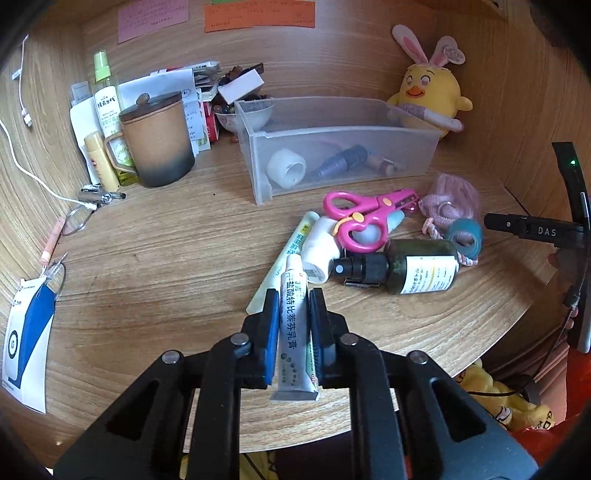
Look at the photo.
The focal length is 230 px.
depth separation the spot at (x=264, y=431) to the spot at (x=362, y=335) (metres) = 0.045
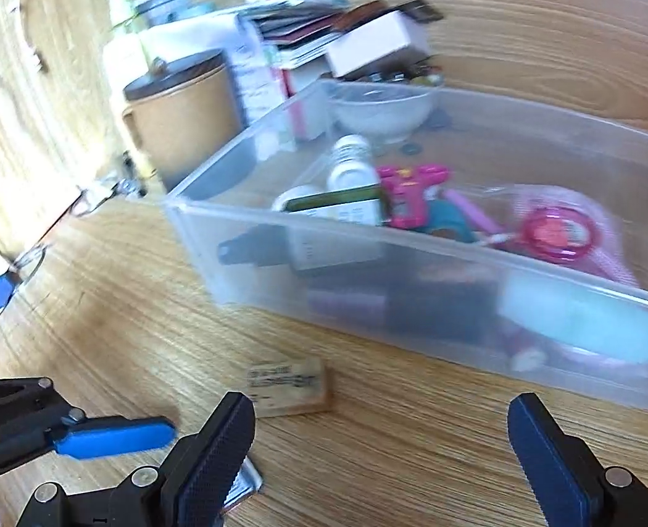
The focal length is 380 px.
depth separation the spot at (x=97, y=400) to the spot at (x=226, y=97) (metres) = 0.095
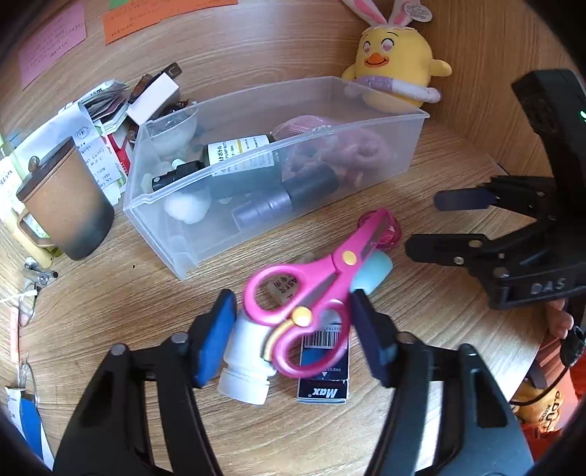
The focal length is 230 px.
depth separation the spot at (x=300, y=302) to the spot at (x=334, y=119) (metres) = 0.189
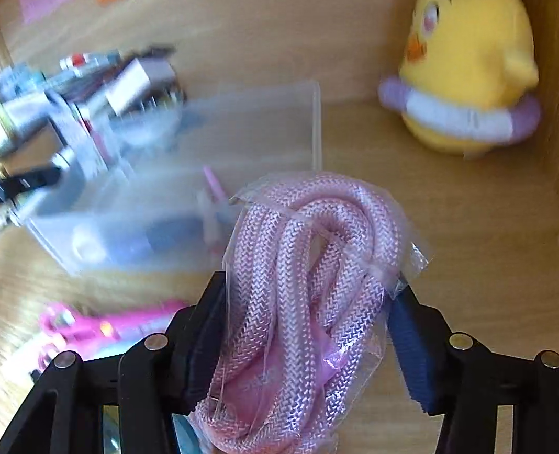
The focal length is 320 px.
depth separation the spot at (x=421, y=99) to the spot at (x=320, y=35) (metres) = 0.116
